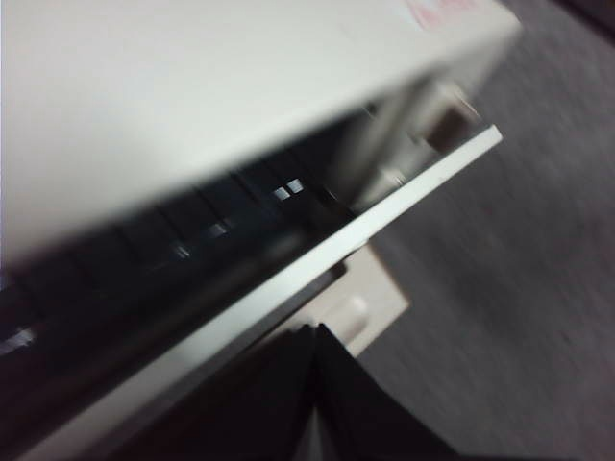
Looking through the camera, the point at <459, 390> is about 12.9 in away.
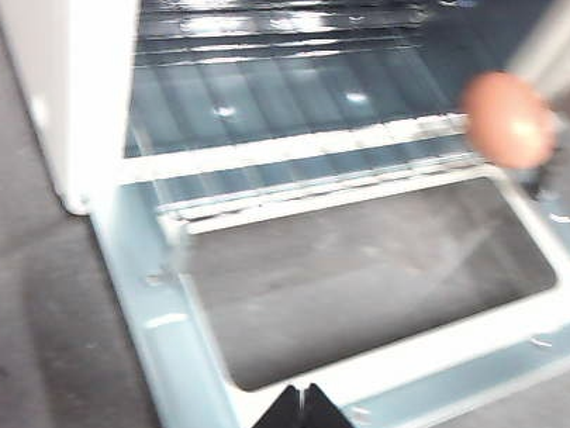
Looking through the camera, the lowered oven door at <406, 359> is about 12.8 in away.
